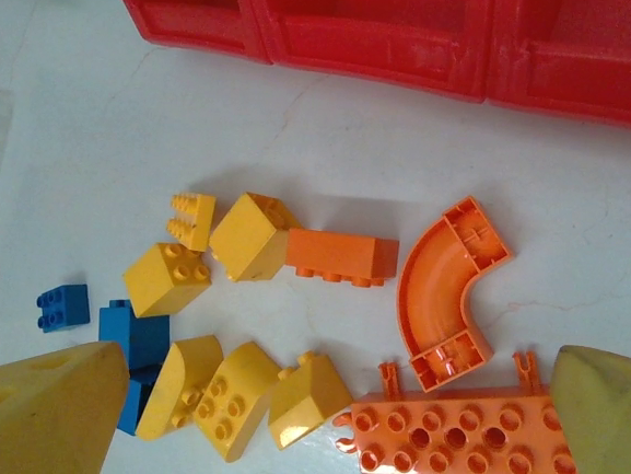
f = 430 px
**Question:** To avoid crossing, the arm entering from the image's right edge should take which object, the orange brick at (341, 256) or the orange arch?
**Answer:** the orange arch

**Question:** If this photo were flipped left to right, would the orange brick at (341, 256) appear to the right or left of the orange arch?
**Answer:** right

